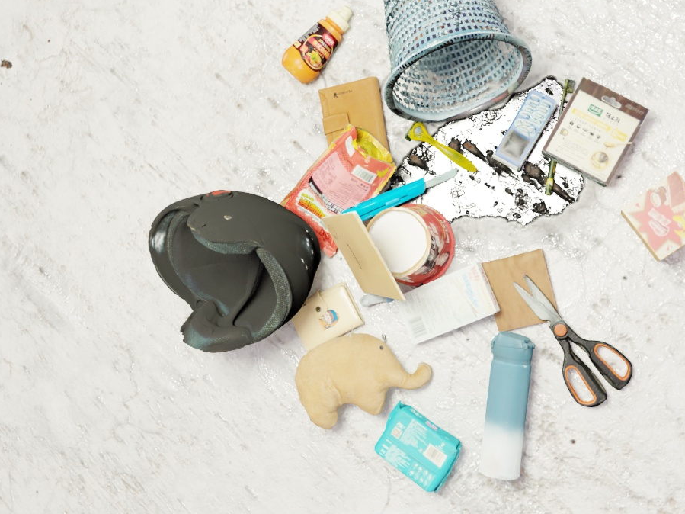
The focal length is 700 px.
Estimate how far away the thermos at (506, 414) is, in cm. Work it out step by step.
Edges: (513, 332), (497, 479)
Actual span across the line of sight ≈ 22.9 cm
Apparent span = √((513 − 497)² + (479 − 332)²) = 148 px
Depth = focal length × actual span / apparent span = 700 × 22.9 / 148 = 108.3 cm
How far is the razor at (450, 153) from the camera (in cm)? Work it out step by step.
Edges: (406, 133), (476, 169)
Actual span across the line of sight ≈ 12.9 cm
Apparent span = √((476 − 406)² + (169 − 133)²) = 79 px
Depth = focal length × actual span / apparent span = 700 × 12.9 / 79 = 114.3 cm
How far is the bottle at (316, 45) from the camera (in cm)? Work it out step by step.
Edges: (352, 12), (290, 74)
Actual span across the line of sight ≈ 14.9 cm
Apparent span = √((352 − 290)² + (74 − 12)²) = 88 px
Depth = focal length × actual span / apparent span = 700 × 14.9 / 88 = 118.5 cm
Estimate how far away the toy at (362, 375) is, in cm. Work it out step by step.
Edges: (300, 402), (429, 365)
Actual span across the line of sight ≈ 22.0 cm
Apparent span = √((429 − 300)² + (402 − 365)²) = 134 px
Depth = focal length × actual span / apparent span = 700 × 22.0 / 134 = 114.9 cm
